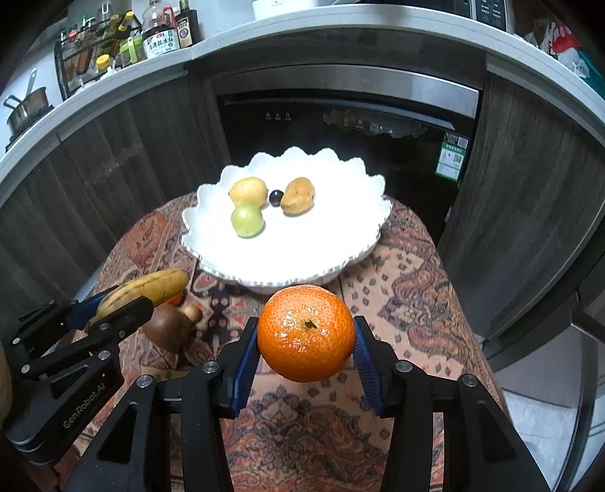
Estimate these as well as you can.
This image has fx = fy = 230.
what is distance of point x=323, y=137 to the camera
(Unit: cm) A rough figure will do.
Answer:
It's 43 cm away.
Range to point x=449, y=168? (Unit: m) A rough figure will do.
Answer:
It's roughly 0.33 m from the lens.
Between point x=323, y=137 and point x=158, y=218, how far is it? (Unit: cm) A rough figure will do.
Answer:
It's about 38 cm.
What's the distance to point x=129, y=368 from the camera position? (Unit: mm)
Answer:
About 216 mm from the camera.
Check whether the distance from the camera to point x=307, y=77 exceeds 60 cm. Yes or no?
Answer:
No.
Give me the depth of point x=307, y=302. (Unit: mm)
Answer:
It's 99 mm away.
